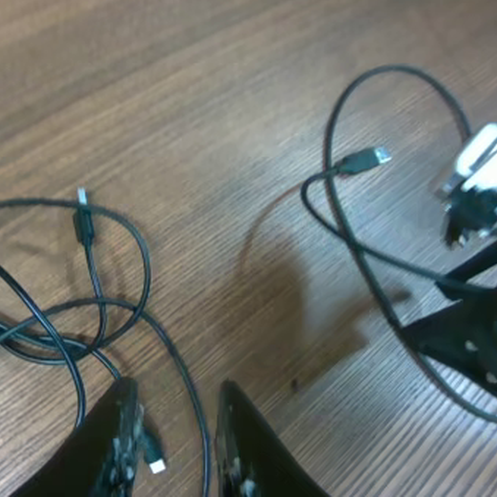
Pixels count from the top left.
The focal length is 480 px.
Question: Is the small plug @ (84, 232) at a distance of less than 8 centimetres from the tips of the gripper fingers?
Answer: No.

Question: Is the white-tipped plug @ (156, 465) at a distance of less than 32 centimetres from the tips of the gripper fingers?
Answer: Yes.

